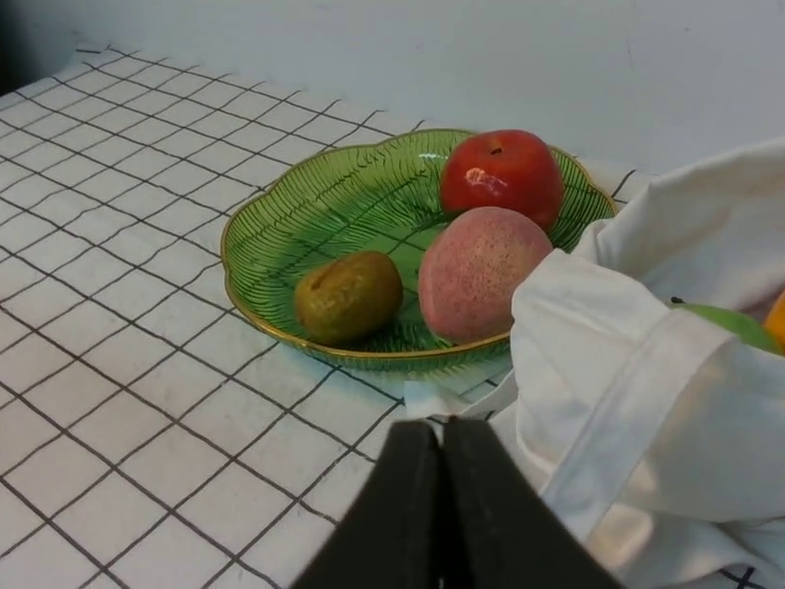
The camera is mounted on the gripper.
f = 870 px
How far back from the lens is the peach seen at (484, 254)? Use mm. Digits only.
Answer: 462
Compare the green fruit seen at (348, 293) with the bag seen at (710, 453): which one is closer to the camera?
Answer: bag
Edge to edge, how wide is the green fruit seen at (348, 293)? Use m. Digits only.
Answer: 0.064
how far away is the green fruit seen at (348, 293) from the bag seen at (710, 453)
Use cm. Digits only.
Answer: 22.8
